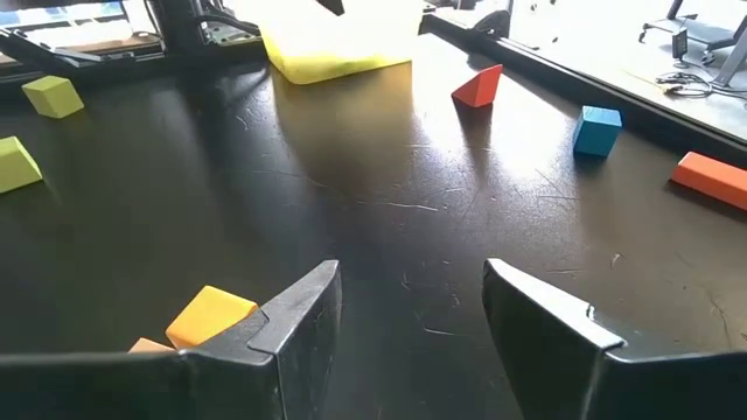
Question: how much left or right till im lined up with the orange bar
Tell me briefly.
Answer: 0.237 m to the right, roughly.

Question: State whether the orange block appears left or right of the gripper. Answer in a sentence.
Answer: I'd say left.

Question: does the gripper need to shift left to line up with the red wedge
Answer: no

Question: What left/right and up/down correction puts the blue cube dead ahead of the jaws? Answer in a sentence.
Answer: Translate 0.171 m to the right and 0.009 m up.

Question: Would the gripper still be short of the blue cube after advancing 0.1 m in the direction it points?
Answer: yes

